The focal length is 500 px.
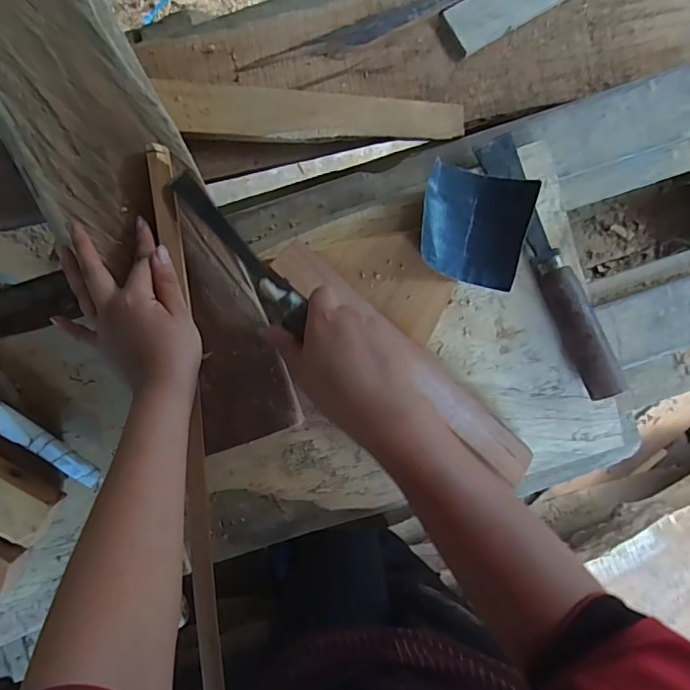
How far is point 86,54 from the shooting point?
1.306ft

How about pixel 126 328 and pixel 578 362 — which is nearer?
pixel 126 328

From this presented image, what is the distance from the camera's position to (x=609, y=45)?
58.0 cm

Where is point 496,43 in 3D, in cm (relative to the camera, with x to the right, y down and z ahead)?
(15.4, -31.2, 55.8)

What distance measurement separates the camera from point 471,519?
304 millimetres

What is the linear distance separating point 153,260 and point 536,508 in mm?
1055

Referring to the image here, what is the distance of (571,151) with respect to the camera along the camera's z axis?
0.52 metres

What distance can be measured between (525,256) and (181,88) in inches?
14.25

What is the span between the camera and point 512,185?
18.20 inches

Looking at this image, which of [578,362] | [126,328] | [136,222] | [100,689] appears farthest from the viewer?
[578,362]

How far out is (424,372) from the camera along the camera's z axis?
0.44 meters

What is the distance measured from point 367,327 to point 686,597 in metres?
0.97

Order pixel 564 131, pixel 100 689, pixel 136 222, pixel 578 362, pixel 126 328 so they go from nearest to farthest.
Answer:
1. pixel 100 689
2. pixel 126 328
3. pixel 136 222
4. pixel 578 362
5. pixel 564 131

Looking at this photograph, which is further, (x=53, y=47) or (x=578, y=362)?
(x=578, y=362)

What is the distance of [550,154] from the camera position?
19.90 inches

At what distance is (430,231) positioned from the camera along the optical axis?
45.4cm

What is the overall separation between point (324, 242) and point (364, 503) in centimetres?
25.3

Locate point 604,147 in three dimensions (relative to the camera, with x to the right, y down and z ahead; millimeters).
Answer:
(252, -191, 527)

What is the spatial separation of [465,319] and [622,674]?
29.8cm

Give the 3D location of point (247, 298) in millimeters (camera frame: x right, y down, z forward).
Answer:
(-82, -37, 403)

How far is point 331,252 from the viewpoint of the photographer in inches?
18.29

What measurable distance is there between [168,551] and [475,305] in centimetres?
34.7
